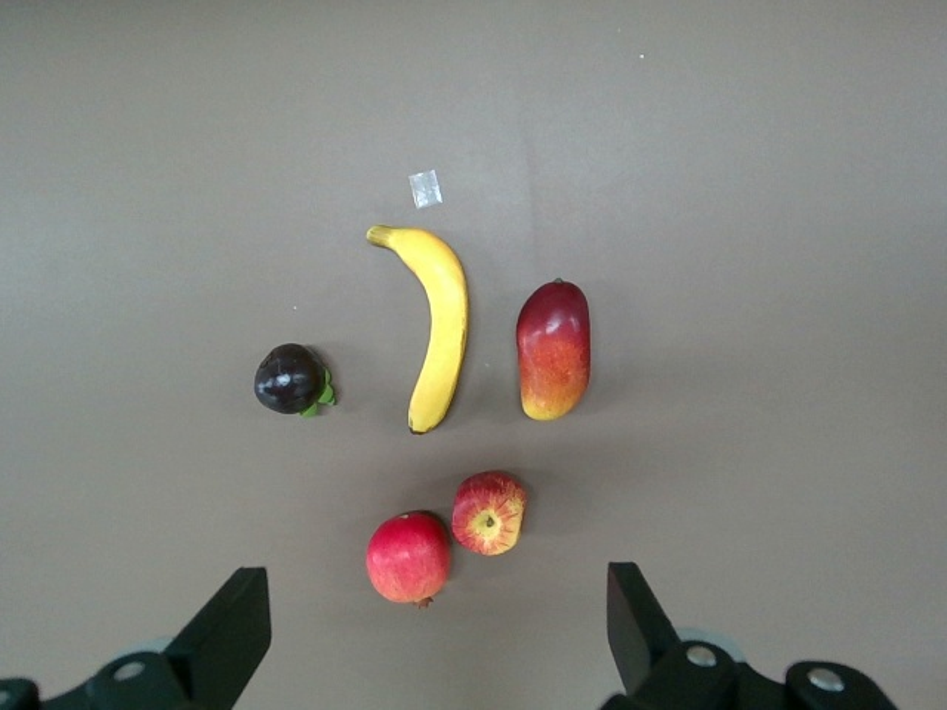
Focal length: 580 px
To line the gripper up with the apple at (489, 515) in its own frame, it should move 0.02 meters right and 0.10 meters down.
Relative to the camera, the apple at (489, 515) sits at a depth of 0.49 meters.
